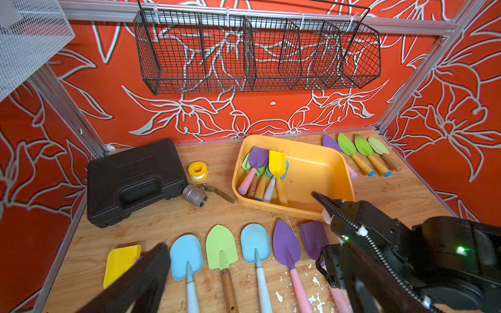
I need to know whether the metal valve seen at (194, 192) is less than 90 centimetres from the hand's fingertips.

yes

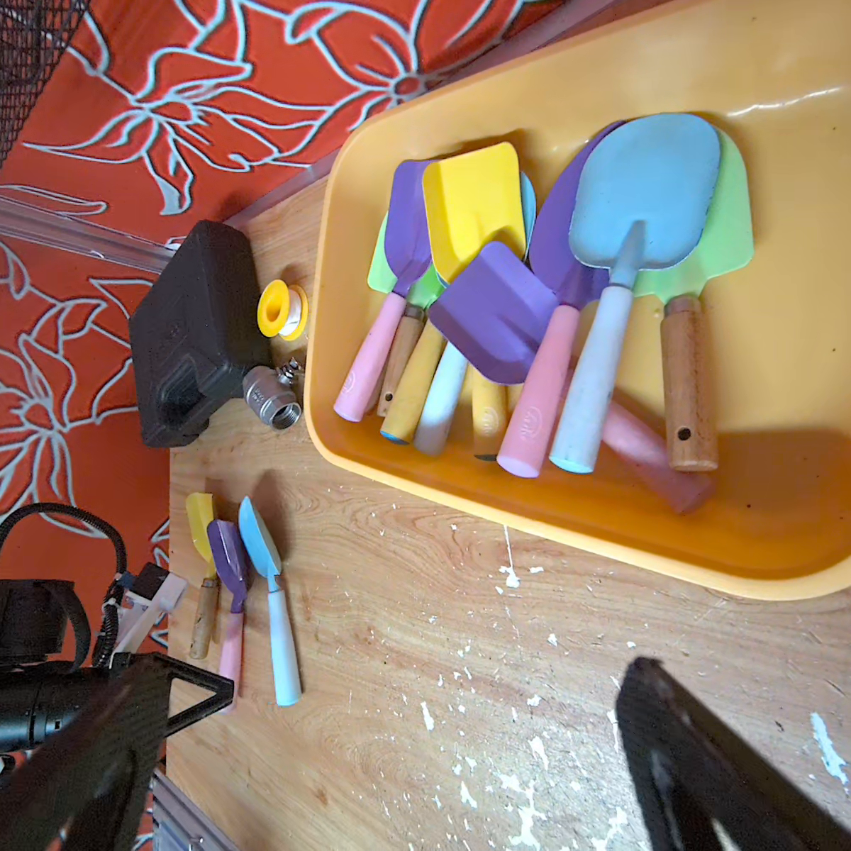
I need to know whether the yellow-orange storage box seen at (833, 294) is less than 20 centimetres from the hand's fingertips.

no

